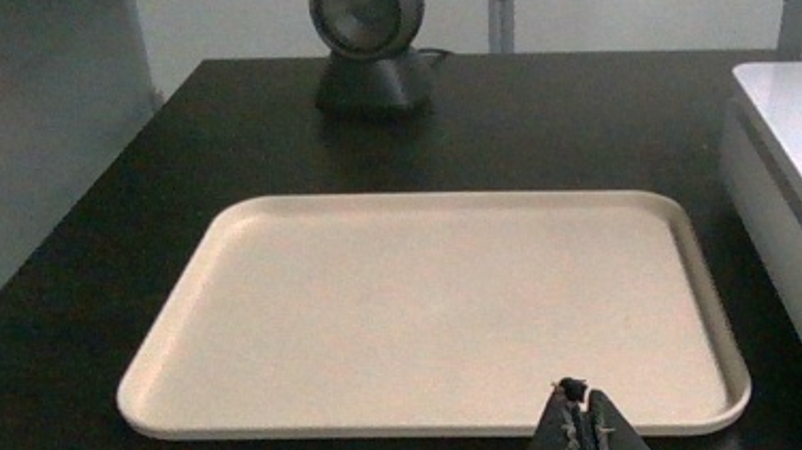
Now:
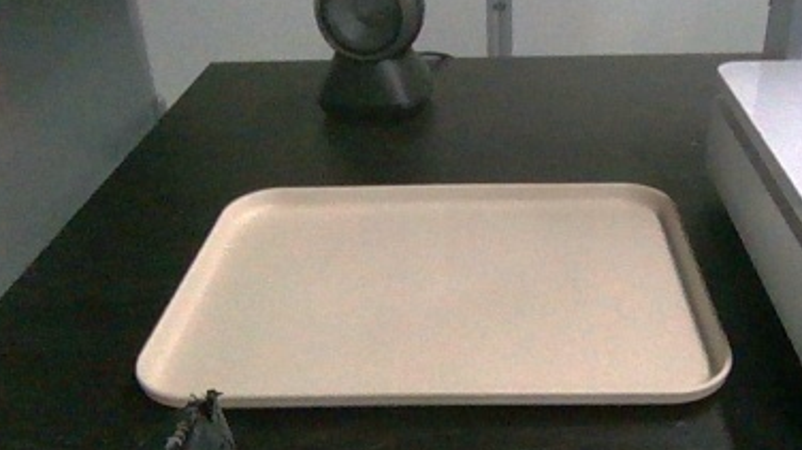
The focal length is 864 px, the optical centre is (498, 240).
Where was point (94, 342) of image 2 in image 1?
[76, 364]
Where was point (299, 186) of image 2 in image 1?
[294, 193]
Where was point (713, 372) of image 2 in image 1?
[731, 400]
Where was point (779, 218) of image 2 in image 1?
[801, 235]
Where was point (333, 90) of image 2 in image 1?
[330, 90]
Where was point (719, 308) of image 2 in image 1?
[736, 327]
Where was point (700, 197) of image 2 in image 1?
[714, 206]
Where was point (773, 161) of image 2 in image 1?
[794, 173]
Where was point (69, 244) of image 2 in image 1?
[52, 256]
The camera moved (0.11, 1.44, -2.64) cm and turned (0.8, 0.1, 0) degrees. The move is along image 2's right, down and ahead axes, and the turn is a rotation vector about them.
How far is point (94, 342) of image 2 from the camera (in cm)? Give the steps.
In image 1: (76, 364)
Lens distortion: small
With the camera's turn undone = (76, 364) rotated by (-0.8, -0.1, 0) degrees = (73, 376)
Disparity in y = 376 − 342 = 34 px
Pixels from centre = 376 − 240 = 136 px
Depth = (focal length × move down − pixels from centre × move ahead) ÷ disparity = (864 × 1.44 − 136 × (-2.64)) ÷ 34 = (1244.16 − (-359.04)) ÷ 34 = 1603.2 ÷ 34 = 47.2 cm
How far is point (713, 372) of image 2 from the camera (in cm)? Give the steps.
In image 1: (731, 400)
Lens distortion: small
With the camera's turn undone = (731, 400) rotated by (-0.8, -0.1, 0) degrees = (730, 412)
Disparity in y = 412 − 372 = 40 px
Pixels from centre = 412 − 240 = 172 px
Depth = (focal length × move down − pixels from centre × move ahead) ÷ disparity = (864 × 1.44 − 172 × (-2.64)) ÷ 40 = (1244.16 − (-454.08)) ÷ 40 = 1698.24 ÷ 40 = 42.5 cm
